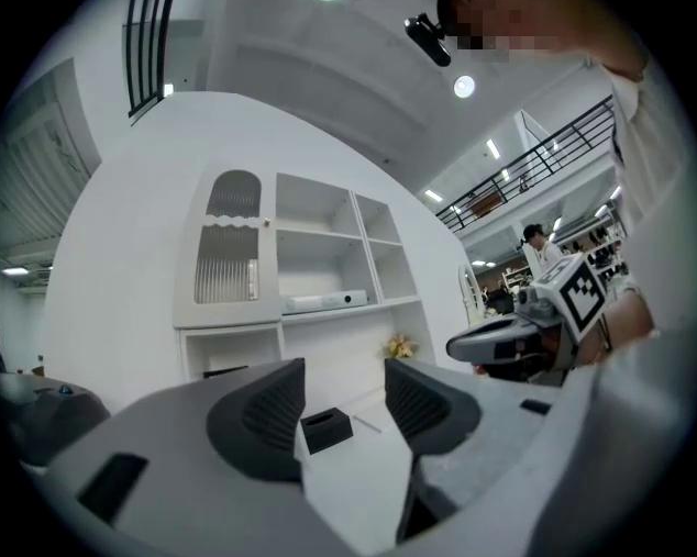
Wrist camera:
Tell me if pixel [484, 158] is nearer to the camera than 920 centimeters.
Yes.
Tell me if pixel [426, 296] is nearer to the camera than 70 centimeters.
No.
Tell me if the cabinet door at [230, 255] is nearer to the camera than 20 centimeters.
No.
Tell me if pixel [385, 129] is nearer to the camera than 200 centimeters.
No.
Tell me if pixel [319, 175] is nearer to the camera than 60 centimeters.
No.
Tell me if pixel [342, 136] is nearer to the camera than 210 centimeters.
No.
